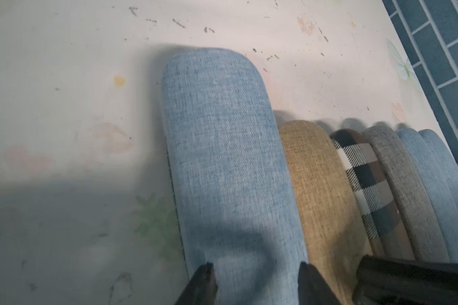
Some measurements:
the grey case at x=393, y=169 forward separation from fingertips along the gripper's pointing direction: 10.5 cm
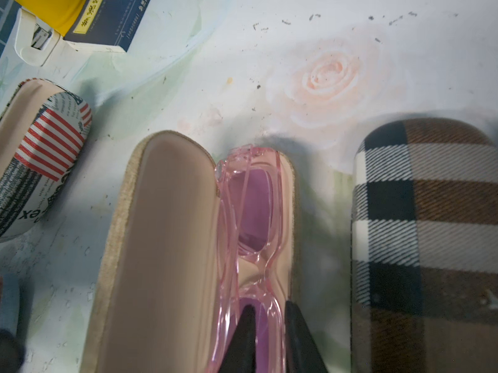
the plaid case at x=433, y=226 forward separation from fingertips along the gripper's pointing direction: 0.9 cm
